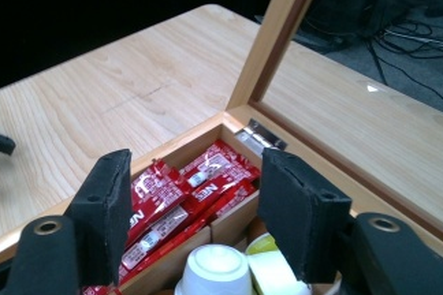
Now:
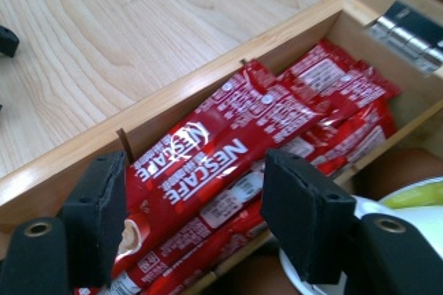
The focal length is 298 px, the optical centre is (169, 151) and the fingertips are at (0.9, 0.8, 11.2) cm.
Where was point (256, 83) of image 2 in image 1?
[158, 174]
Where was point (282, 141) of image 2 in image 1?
[163, 210]
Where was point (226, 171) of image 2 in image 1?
[133, 230]
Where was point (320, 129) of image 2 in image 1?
[196, 201]
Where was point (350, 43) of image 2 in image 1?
[232, 143]
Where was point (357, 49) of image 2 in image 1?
[236, 147]
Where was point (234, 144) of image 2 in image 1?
[138, 213]
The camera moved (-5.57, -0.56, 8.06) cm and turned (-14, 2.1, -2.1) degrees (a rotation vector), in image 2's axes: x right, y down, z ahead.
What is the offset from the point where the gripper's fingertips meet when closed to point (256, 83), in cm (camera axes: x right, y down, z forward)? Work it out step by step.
Same point in image 1: (158, 174)
Lens distortion: small
Corrected for the turn = (158, 174) rotated by (14, -2.1, 2.1) degrees = (147, 100)
Shift in x = 147 − 256 = -109 px
Pixels from centre = 147 − 169 = -22 px
Depth = (focal length × move right − pixels from centre × move ahead) / shift = (298 × (-5.57) − (-22) × 8.06) / (-109) = (-1659.86 − (-177.32)) / (-109) = -1482.54 / (-109) = 13.6 cm
Right of the camera = (x − centre x) × depth / focal length = (256 − 169) × 13.6 / 298 = 4.0 cm
Down from the camera = (y − centre y) × depth / focal length = (83 − 151) × 13.6 / 298 = -3.1 cm
Offset = (right, down, depth) − fingertips = (4.0, -3.1, 13.6) − (0.9, 0.8, 11.2) = (3.1, -3.9, 2.4) cm
Is that point where the fingertips would close? no
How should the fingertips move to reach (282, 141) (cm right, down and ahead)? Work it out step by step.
Same point in image 1: (163, 210)
Lens distortion: small
Corrected for the turn = (163, 210) rotated by (14, -2.1, 2.1) degrees = (151, 136)
Shift in x = 151 − 282 = -131 px
Pixels from centre = 151 − 169 = -18 px
Depth = (focal length × move right − pixels from centre × move ahead) / shift = (298 × (-5.57) − (-18) × 8.06) / (-131) = (-1659.86 − (-145.08)) / (-131) = -1514.78 / (-131) = 11.6 cm
Right of the camera = (x − centre x) × depth / focal length = (282 − 169) × 11.6 / 298 = 4.4 cm
Down from the camera = (y − centre y) × depth / focal length = (141 − 151) × 11.6 / 298 = -0.4 cm
Offset = (right, down, depth) − fingertips = (4.4, -0.4, 11.6) − (0.9, 0.8, 11.2) = (3.5, -1.2, 0.4) cm
Is that point where the fingertips would close? maybe
